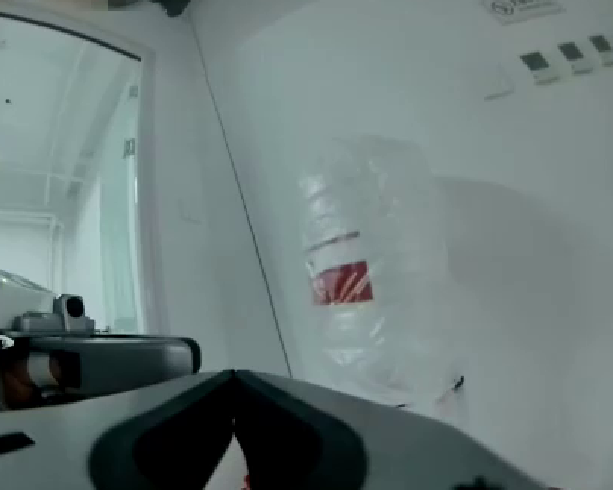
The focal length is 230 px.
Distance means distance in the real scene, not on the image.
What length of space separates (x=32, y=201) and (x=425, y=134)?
469.1cm

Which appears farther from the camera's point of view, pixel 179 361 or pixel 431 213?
pixel 431 213

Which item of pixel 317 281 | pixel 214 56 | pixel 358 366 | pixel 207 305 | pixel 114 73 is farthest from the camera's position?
pixel 114 73

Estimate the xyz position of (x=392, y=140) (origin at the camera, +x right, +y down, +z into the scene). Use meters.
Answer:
(0.140, -0.162, 0.355)

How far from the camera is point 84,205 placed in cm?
215.6

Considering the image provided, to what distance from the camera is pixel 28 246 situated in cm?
185.9

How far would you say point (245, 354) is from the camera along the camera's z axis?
70.4 centimetres

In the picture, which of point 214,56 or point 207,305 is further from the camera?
point 214,56

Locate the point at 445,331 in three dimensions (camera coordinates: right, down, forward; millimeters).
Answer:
(218, 127, 335)

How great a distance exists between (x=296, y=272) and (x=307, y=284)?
0.046 m

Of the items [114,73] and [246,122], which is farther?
[114,73]

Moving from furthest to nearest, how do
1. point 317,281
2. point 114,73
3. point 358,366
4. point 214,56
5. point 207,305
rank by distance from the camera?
point 114,73 > point 214,56 > point 207,305 > point 317,281 > point 358,366

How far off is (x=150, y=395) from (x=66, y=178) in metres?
4.105

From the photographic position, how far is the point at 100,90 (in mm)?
1555

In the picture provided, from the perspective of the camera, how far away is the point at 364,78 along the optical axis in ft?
1.968

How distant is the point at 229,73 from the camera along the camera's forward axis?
2.821 feet

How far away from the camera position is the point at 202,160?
0.877m

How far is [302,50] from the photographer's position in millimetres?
699

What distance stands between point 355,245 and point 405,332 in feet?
0.449

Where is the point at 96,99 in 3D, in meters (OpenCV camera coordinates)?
(-2.195, -1.723, 1.603)

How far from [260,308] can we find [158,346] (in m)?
0.621

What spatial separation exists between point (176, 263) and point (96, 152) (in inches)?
120.28

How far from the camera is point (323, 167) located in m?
0.378
